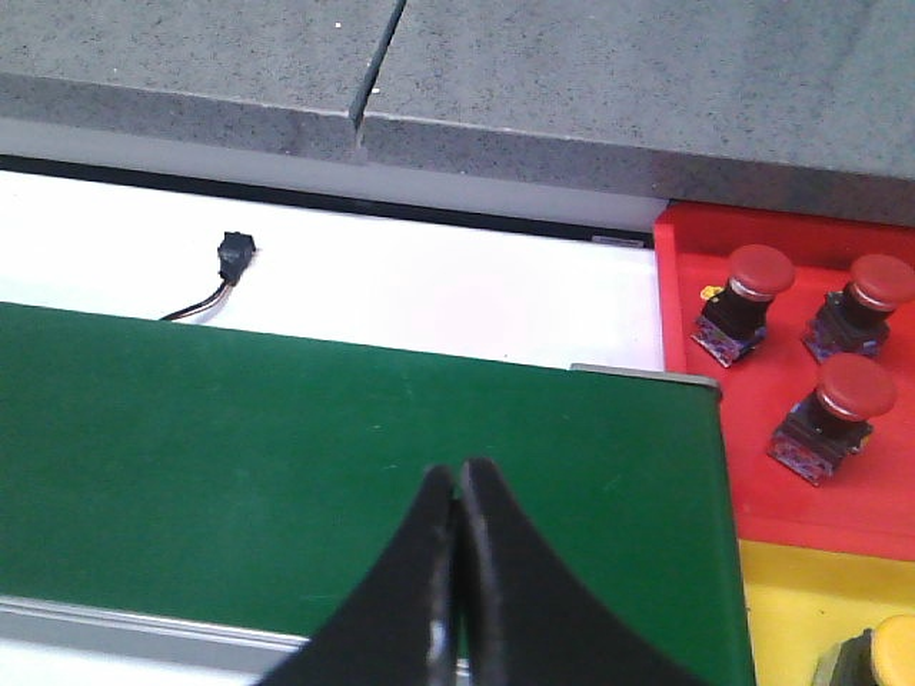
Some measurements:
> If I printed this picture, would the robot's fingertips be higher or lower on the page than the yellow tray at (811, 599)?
Higher.
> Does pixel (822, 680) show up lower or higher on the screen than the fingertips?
Lower.
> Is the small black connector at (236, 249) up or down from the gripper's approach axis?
Down.
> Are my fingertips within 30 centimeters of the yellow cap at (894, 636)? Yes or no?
Yes.
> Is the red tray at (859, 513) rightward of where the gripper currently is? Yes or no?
Yes.
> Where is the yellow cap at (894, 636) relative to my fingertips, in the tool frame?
Right by 5.8 inches, down by 4.5 inches and forward by 3.7 inches.
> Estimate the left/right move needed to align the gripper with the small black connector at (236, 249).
Left by 6.2 inches.
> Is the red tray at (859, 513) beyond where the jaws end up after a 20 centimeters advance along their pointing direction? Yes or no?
Yes.
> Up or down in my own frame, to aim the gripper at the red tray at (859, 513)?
Down.
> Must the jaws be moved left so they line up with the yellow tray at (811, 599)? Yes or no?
No.
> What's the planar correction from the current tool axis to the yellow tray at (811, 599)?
Right by 7.1 inches and down by 7.4 inches.
